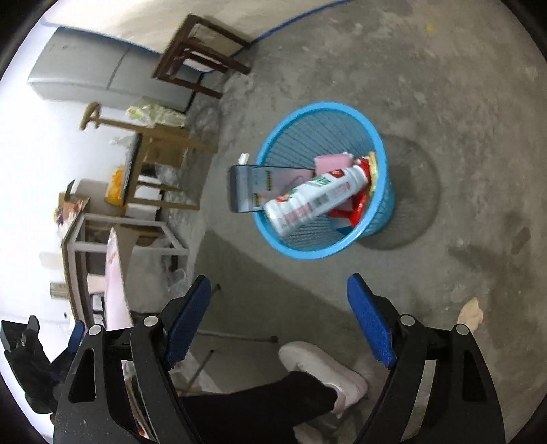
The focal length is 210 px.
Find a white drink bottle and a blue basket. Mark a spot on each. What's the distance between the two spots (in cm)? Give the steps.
White drink bottle: pixel (312, 199), depth ≈ 33.0 cm
Blue basket: pixel (321, 128), depth ≈ 35.7 cm
Gap across the image ≈ 14.1 cm
Depth gap = 35.7 - 33.0 = 2.7 cm
Distance = √(gap across the image² + depth gap²) = √(14.1² + 2.7²) = 14.4 cm
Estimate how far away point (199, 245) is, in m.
0.999
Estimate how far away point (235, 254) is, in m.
0.782
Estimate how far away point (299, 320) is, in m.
0.554
